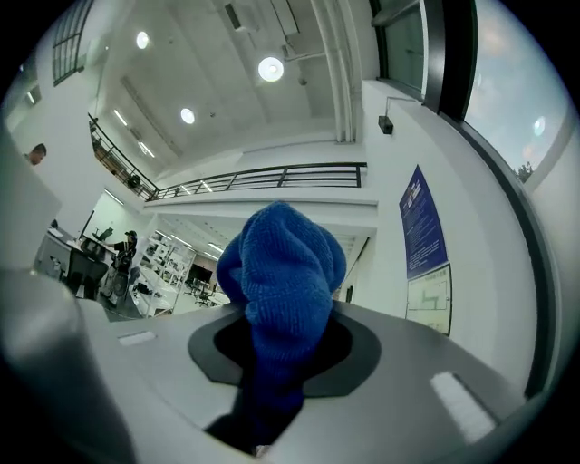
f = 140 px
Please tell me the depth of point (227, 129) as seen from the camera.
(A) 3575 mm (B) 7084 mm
A
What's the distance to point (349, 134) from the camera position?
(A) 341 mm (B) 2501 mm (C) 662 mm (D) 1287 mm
B
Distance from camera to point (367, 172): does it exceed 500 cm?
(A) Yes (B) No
B
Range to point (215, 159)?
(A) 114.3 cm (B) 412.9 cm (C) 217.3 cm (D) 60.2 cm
B
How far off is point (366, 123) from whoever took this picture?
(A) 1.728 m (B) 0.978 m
A
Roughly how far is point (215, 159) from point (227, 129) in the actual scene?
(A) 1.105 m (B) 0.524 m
A
